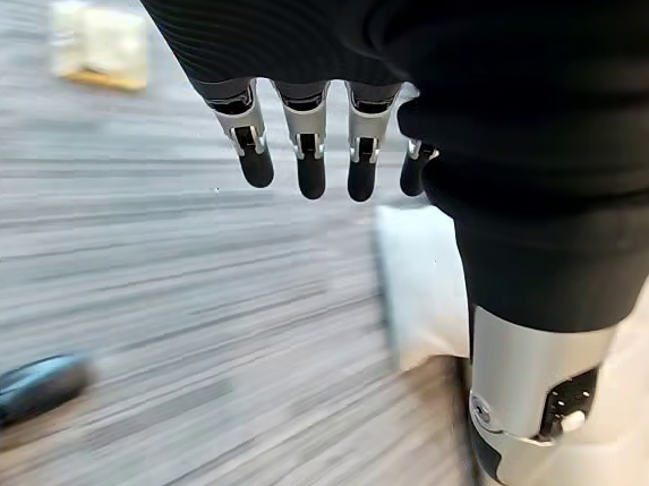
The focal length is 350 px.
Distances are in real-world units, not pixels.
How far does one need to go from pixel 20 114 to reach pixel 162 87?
0.651 feet

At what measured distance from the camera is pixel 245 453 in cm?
61.7

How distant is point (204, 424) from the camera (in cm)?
58.5

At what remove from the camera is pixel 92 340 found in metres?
0.514

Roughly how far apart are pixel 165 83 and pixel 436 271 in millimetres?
633

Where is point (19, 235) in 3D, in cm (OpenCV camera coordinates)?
(-40.4, -1.0, 48.5)

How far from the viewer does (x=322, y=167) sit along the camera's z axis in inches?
6.98

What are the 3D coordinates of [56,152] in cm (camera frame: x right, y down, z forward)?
(-37.6, -12.7, 51.8)

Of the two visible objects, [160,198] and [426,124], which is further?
[160,198]

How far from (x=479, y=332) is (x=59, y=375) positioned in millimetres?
581

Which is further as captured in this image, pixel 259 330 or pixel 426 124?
pixel 259 330

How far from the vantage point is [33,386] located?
1.485ft

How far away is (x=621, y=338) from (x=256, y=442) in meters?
0.780

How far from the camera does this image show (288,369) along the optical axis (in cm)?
68.9

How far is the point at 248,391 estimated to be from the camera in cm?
63.6

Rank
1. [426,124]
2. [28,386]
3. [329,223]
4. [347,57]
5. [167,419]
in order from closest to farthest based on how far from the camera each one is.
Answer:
[426,124]
[347,57]
[28,386]
[167,419]
[329,223]

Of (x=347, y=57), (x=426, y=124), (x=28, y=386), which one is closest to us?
(x=426, y=124)

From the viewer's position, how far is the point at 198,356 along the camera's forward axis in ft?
1.949

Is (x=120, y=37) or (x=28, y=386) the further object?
(x=120, y=37)

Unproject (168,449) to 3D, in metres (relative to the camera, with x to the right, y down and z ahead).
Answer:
(-0.245, 0.325, 0.549)

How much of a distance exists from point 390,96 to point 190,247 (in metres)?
0.552

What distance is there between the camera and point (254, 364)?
648mm

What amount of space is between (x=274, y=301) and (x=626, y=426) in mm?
796
